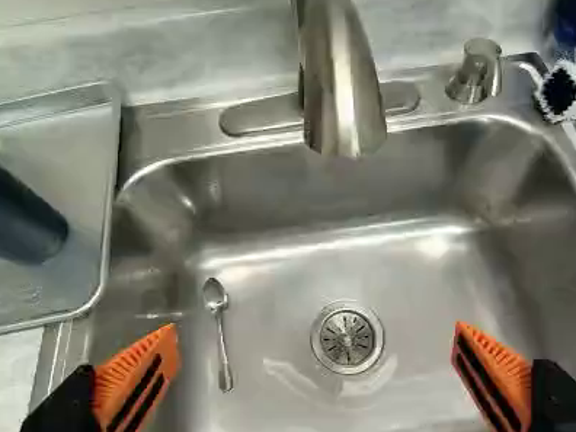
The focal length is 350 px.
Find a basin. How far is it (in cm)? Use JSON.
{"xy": [268, 419], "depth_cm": 49.4}
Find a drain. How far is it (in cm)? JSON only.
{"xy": [349, 339], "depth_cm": 54.0}
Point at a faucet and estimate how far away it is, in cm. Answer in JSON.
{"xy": [342, 79], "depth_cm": 19.6}
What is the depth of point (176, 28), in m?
0.419
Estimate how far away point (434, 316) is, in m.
0.543
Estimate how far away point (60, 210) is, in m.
0.405
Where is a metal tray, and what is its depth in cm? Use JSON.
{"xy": [73, 134], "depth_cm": 45.5}
